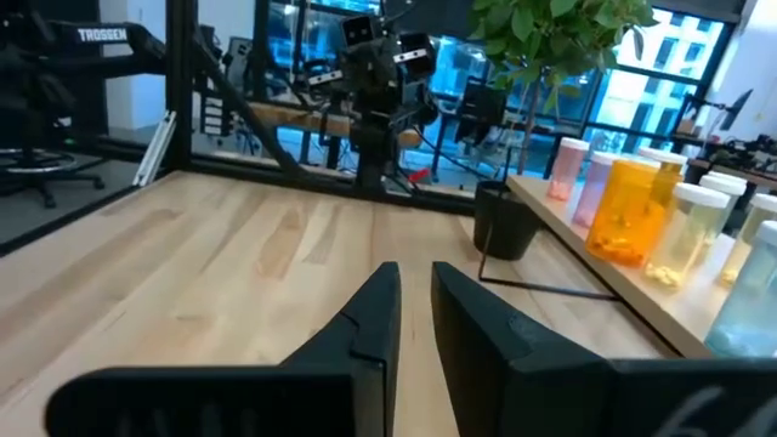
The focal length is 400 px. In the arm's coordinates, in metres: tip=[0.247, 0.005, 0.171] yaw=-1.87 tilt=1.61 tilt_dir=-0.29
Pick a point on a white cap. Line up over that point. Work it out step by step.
White cap: at (702, 196)
Where the gripper would land: below the picture
Offset right in the picture ~ 0.168 m
Offset up in the picture ~ 0.117 m
Picture right, in the arm's axes = (cos(yaw), sin(yaw)) = (cos(-1.87), sin(-1.87)) = (-0.295, -0.956)
Picture up, in the arm's axes = (-sin(yaw), cos(yaw)) = (0.956, -0.295)
Move = offset right * picture right + offset up * picture up = 0.168 * (-0.295, -0.956) + 0.117 * (0.956, -0.295) = (0.062, -0.195) m
New position = tip + move = (0.247, 0.005) + (0.062, -0.195) = (0.309, -0.190) m
Distance to move = sqrt(0.062**2 + (-0.195)**2) = 0.205 m
Lined up before the move (within 0.02 m)? 0.205 >= 0.02, so no
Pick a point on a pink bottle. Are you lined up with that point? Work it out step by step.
Pink bottle: at (573, 149)
Where the gripper would land: below the picture
Offset right in the picture ~ 0.178 m
Offset up in the picture ~ 0.304 m
Picture right, in the arm's axes = (cos(yaw), sin(yaw)) = (cos(-1.87), sin(-1.87)) = (-0.295, -0.956)
Picture up, in the arm's axes = (-sin(yaw), cos(yaw)) = (0.956, -0.295)
Move = offset right * picture right + offset up * picture up = 0.178 * (-0.295, -0.956) + 0.304 * (0.956, -0.295) = (0.238, -0.260) m
New position = tip + move = (0.247, 0.005) + (0.238, -0.260) = (0.485, -0.255) m
Distance to move = sqrt(0.238**2 + (-0.260)**2) = 0.352 m
Lined up (within 0.02 m)? 0.352 >= 0.02, so no
